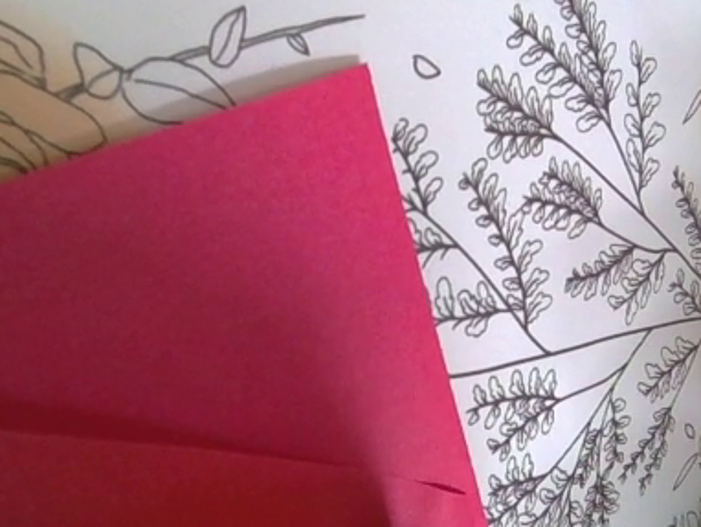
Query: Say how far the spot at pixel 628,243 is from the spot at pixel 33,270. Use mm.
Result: 89 millimetres
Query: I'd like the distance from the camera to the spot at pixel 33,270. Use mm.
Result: 64 millimetres
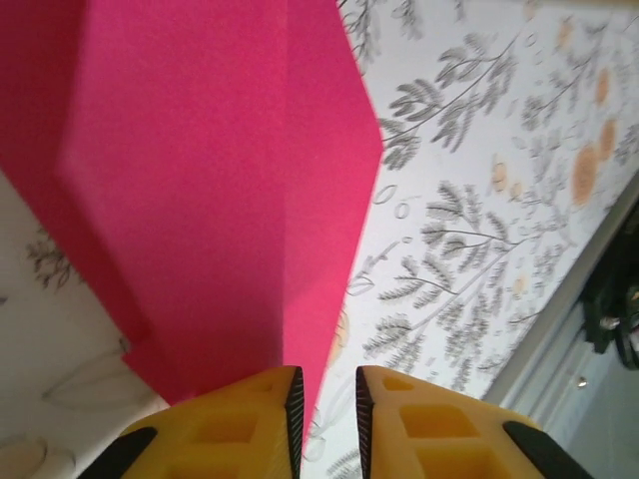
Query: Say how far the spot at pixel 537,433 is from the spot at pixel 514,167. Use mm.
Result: 157 millimetres
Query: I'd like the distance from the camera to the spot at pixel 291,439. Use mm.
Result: 68 millimetres
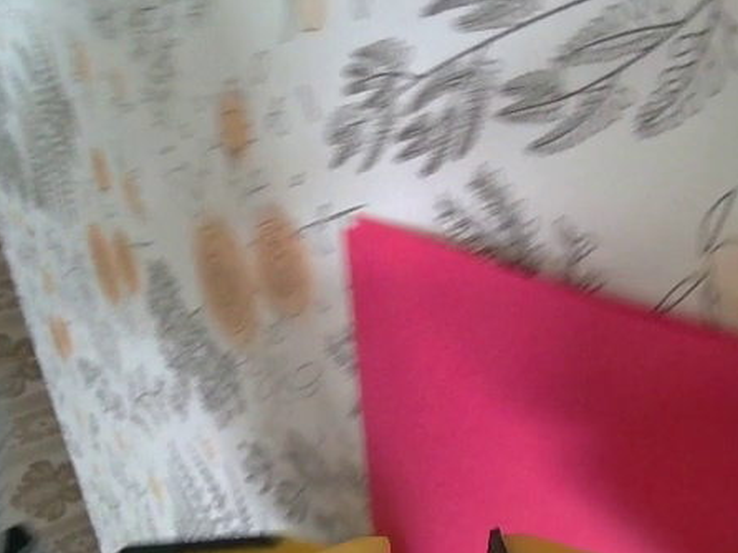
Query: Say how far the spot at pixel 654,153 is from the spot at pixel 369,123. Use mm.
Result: 61 millimetres
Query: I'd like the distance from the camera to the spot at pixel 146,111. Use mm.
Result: 225 millimetres
